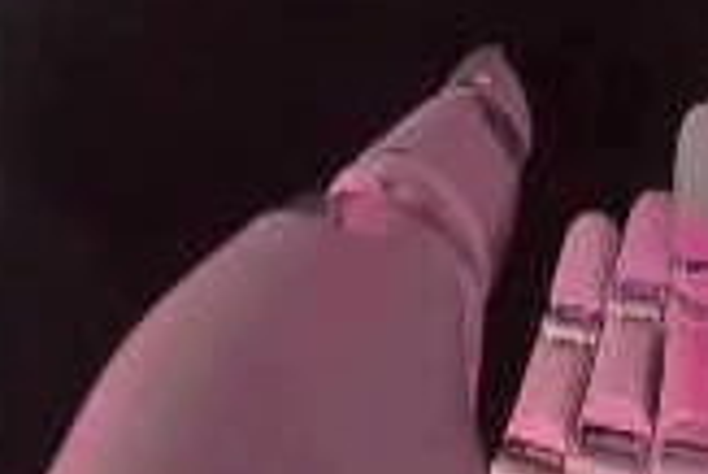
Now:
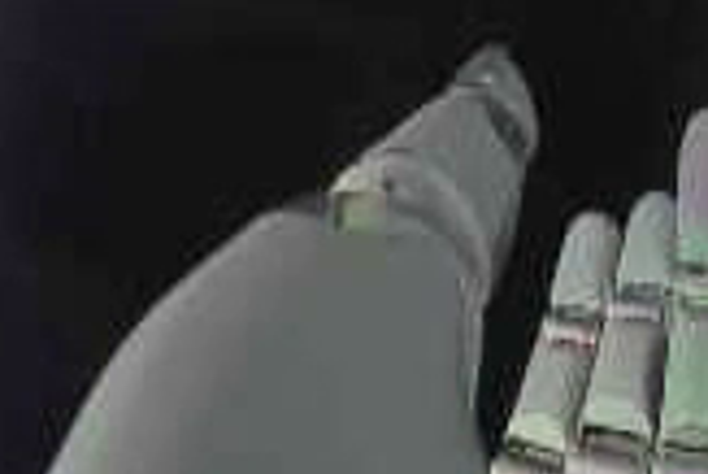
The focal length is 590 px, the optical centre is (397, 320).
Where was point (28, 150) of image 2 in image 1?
[38, 112]
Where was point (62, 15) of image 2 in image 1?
out of view
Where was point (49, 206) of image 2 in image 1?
[60, 167]
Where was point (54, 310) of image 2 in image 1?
[65, 269]
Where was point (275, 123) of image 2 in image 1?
[284, 82]
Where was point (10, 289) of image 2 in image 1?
[21, 249]
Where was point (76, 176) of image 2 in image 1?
[86, 136]
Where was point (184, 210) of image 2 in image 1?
[194, 168]
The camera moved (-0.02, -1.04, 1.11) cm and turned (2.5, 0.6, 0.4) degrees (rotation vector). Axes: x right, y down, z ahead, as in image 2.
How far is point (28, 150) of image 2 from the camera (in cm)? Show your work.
Match in image 1: (38, 112)
Lens distortion: too large to triangulate
Depth ≈ 77.9 cm
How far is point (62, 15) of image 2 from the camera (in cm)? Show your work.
Match in image 1: out of view, so can't triangulate
Depth ≈ 80.8 cm
